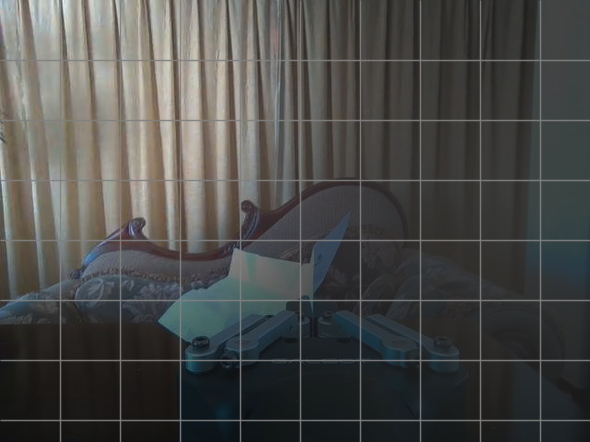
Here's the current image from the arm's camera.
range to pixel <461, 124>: 2.3 metres.
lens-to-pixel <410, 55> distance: 2.3 metres.
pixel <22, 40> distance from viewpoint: 2.2 metres.
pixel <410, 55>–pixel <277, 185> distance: 1.2 metres.
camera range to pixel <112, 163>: 2.3 metres.
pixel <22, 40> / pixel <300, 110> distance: 1.7 metres.
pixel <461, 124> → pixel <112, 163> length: 2.3 metres.
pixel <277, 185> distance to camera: 2.3 metres.
